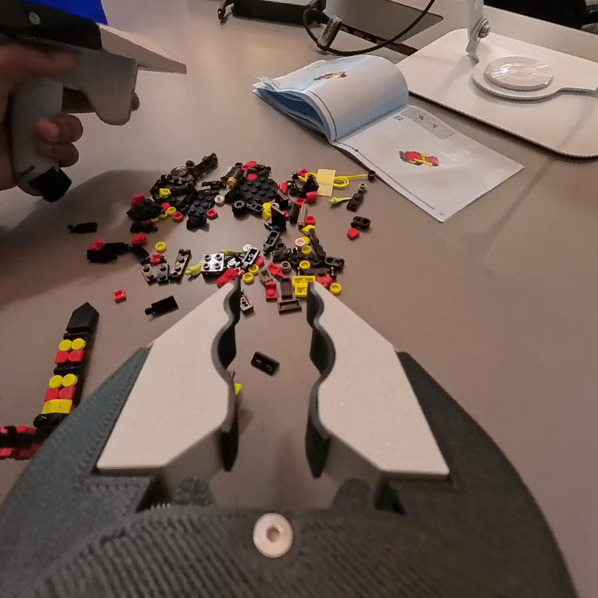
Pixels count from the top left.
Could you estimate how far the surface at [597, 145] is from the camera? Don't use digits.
Thirty centimetres

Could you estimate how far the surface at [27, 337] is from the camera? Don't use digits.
Twenty-one centimetres

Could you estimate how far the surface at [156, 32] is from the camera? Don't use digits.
Forty-six centimetres

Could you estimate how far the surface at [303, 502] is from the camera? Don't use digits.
Sixteen centimetres

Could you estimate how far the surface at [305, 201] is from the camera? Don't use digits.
Twenty-seven centimetres

